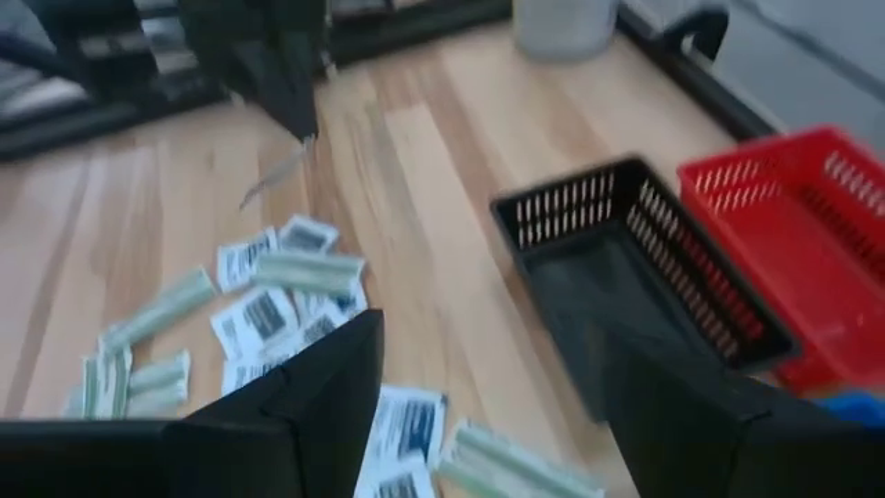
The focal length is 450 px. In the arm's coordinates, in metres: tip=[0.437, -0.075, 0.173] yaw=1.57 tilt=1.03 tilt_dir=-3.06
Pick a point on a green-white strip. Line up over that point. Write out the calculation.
Green-white strip: pixel (188, 295)
Spot straight below the gripper: (505, 479)
Error right in the picture ~ -0.234 m
Error up in the picture ~ 0.134 m
Picture right, in the arm's axes = (cos(yaw), sin(yaw)) = (cos(1.57), sin(1.57)) = (0.001, 1.000)
Picture up, in the arm's axes = (-sin(yaw), cos(yaw)) = (-1.000, 0.001)
Move = error right * picture right + error up * picture up = -0.234 * (0.001, 1.000) + 0.134 * (-1.000, 0.001) = (-0.134, -0.234) m
Target = tip + move = (0.437, -0.075) + (-0.134, -0.234) = (0.303, -0.309) m
Distance to move = sqrt((-0.134)**2 + (-0.234)**2) = 0.270 m
Lined up to begin with (within 0.02 m)? 0.270 >= 0.02, so no
